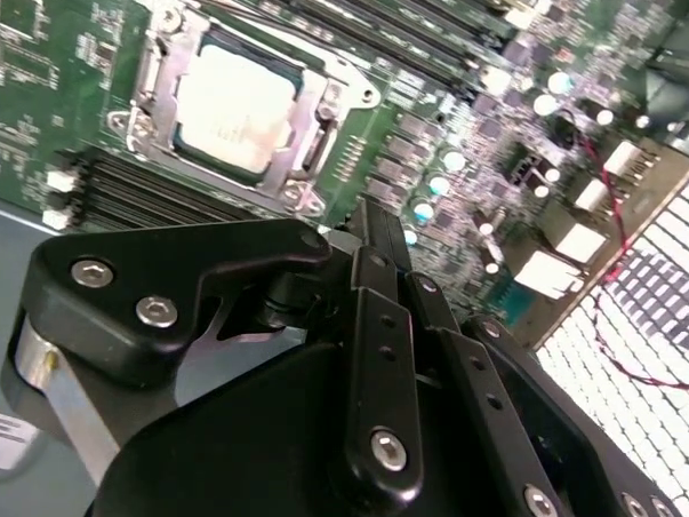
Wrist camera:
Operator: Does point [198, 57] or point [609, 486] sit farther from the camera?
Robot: point [198, 57]
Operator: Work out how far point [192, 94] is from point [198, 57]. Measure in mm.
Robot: 15
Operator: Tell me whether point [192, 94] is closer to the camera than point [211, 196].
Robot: Yep
